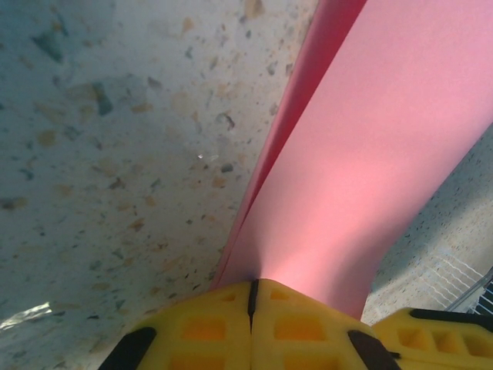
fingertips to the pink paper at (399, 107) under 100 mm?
yes

